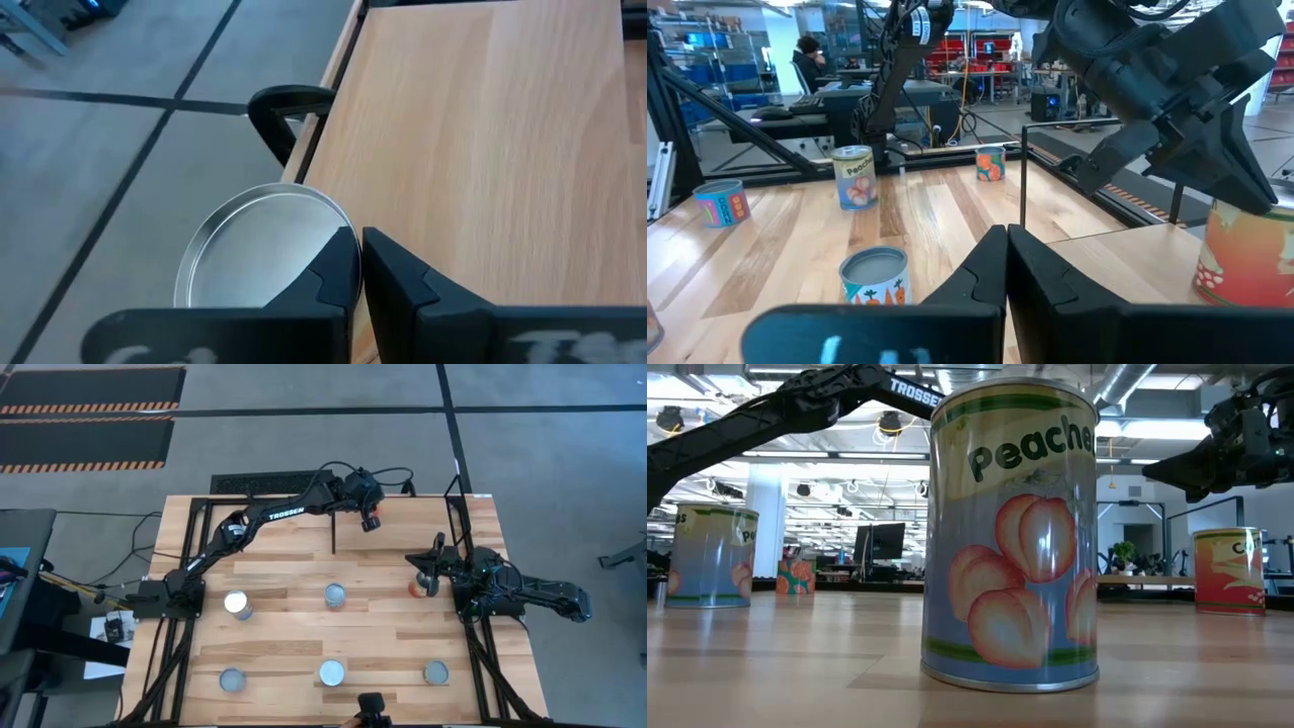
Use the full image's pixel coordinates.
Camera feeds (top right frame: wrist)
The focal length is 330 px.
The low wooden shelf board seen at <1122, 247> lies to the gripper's right.
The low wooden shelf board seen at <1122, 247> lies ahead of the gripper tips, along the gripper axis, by 20.1 cm.
